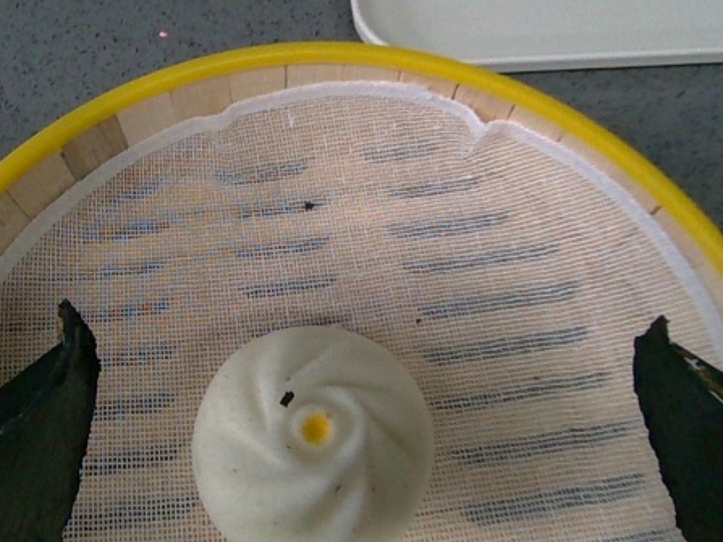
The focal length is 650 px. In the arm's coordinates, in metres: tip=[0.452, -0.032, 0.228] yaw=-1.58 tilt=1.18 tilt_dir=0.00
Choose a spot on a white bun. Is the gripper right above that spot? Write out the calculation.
White bun: at (309, 452)
Spot straight below the gripper: (343, 446)
Error right in the image ≈ -0.007 m
Error up in the image ≈ -0.001 m
Image right, in the arm's axes = (cos(yaw), sin(yaw)) = (cos(-1.58), sin(-1.58)) = (-0.009, -1.000)
Image up, in the arm's axes = (-sin(yaw), cos(yaw)) = (1.000, -0.009)
Move = error right * image right + error up * image up = -0.007 * (-0.009, -1.000) + (-0.001) * (1.000, -0.009) = (-0.001, 0.007) m
New position = tip + move = (0.452, -0.032) + (-0.001, 0.007) = (0.451, -0.025) m
Length of the move = sqrt((-0.001)^2 + 0.007^2) = 0.007 m
Lined up (within 0.02 m)? 0.007 < 0.02, so yes
